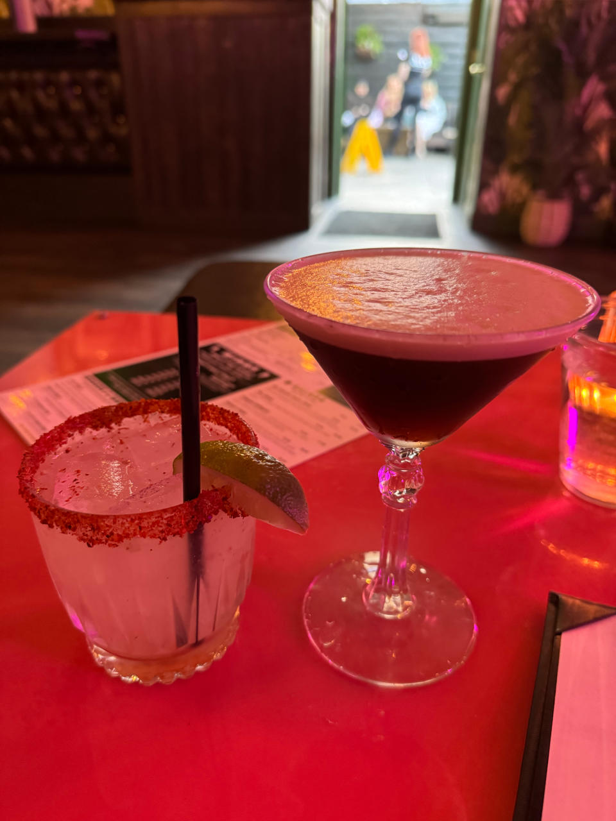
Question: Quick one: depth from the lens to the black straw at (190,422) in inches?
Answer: 11.6 inches

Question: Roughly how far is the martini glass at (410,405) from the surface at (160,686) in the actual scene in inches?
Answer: 5.9 inches

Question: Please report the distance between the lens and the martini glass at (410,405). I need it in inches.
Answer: 13.4 inches

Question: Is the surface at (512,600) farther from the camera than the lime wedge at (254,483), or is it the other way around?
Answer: the surface at (512,600)

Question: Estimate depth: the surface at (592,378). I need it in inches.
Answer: 18.0 inches

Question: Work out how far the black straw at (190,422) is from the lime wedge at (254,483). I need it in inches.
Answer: 1.3 inches

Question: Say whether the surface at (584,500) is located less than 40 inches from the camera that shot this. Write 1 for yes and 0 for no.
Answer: 1

